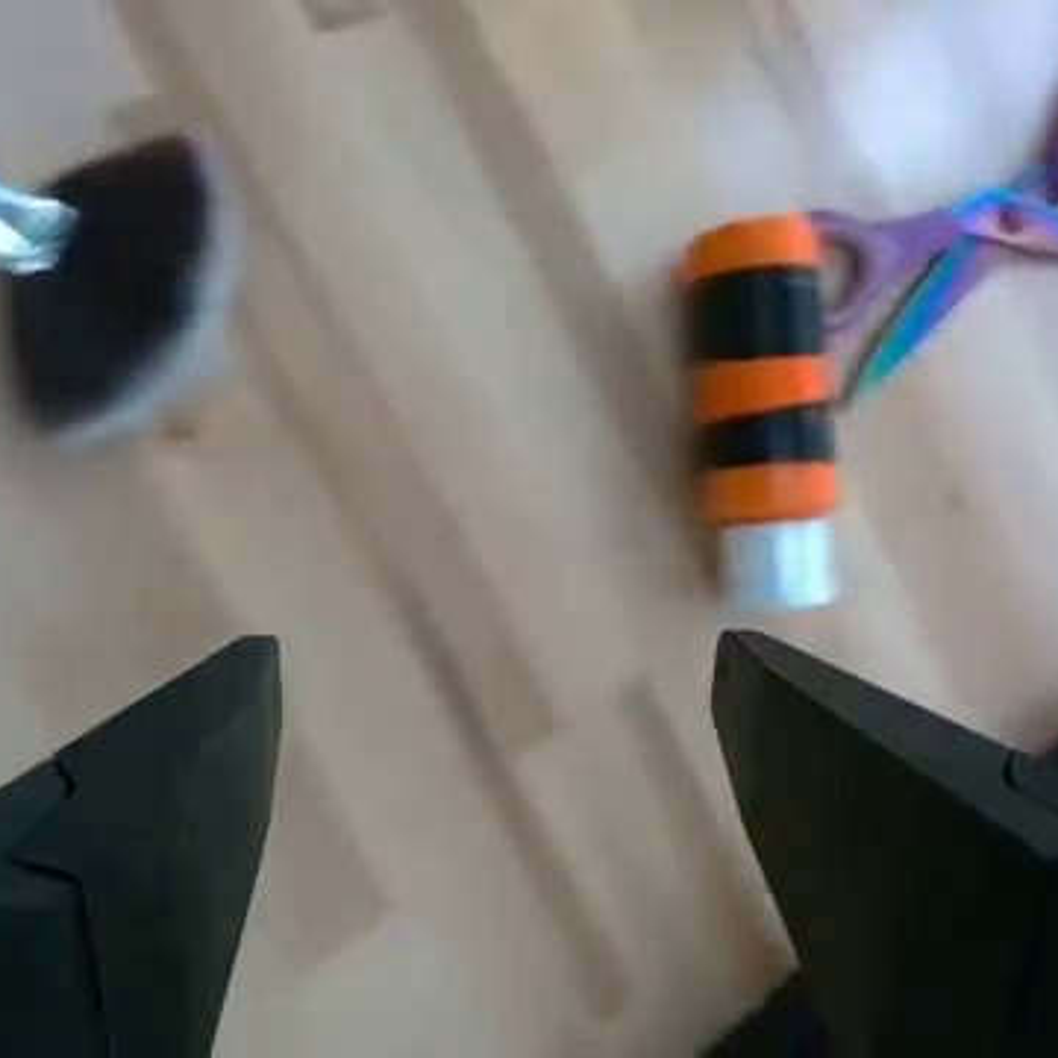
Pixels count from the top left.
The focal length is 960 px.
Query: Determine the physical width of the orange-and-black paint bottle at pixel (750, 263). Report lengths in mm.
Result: 34 millimeters
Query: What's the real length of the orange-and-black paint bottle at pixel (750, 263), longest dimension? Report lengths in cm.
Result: 9.8 centimeters
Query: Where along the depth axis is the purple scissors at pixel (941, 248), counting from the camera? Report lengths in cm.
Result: 29.4 centimeters
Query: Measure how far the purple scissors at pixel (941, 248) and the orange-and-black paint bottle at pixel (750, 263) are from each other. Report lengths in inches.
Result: 3.7 inches
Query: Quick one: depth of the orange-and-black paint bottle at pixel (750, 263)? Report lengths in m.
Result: 0.242 meters
